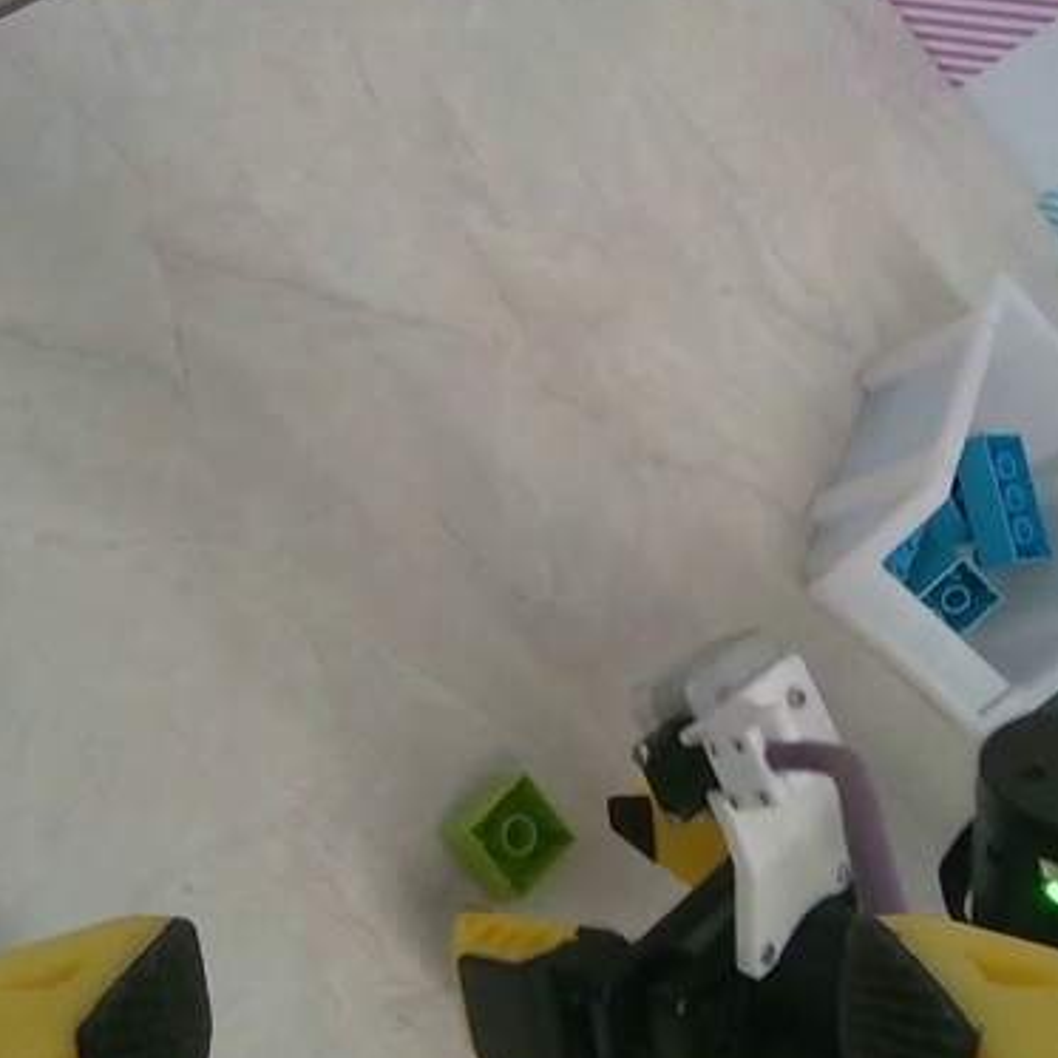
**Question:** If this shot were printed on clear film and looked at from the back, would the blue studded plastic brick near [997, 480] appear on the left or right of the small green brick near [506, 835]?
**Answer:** left

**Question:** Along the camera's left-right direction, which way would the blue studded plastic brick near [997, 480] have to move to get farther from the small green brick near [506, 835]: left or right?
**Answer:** right

